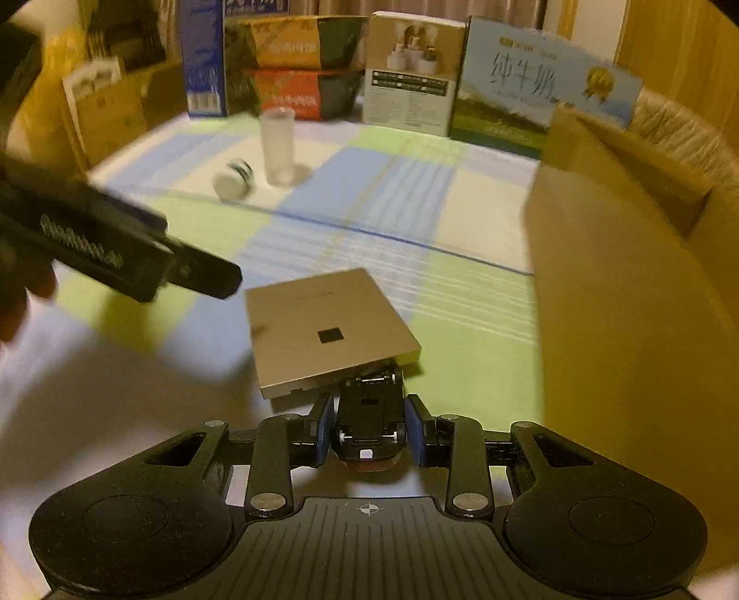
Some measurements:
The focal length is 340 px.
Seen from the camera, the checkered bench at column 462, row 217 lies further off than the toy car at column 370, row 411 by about 17.9 cm.
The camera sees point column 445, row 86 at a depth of 40.1 cm.
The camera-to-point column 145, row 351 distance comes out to 18.6 cm.
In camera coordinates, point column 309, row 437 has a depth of 9.7 cm.
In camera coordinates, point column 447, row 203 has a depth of 32.7 cm.
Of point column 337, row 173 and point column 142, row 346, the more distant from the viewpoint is point column 337, row 173.
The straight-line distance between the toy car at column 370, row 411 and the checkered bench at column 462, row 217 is 24.1 cm.
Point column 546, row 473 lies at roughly 6.2 cm from the camera.
